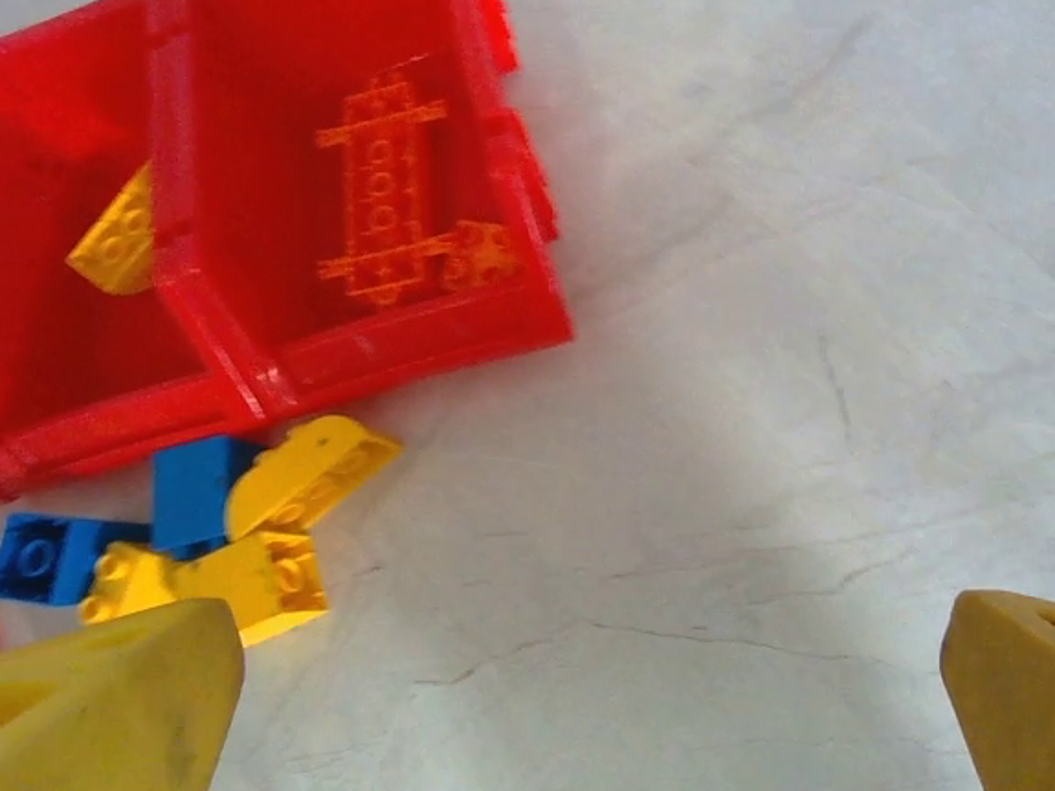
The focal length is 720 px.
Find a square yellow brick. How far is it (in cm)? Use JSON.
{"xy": [266, 577], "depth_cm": 25.6}
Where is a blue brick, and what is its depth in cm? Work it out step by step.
Position in the image: (50, 553)
Opposite edges: (69, 605), (77, 519)
Apparent size = √((77 - 69)² + (605 - 519)²) = 86 px
Real size ≈ 3.1 cm
Depth = focal length · real size / apparent size = 720 · 3.1 / 86 = 26.0 cm
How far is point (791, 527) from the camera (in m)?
0.25
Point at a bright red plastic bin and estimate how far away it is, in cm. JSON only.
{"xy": [213, 68], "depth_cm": 27.9}
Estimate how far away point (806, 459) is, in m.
0.26
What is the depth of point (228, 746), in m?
0.27
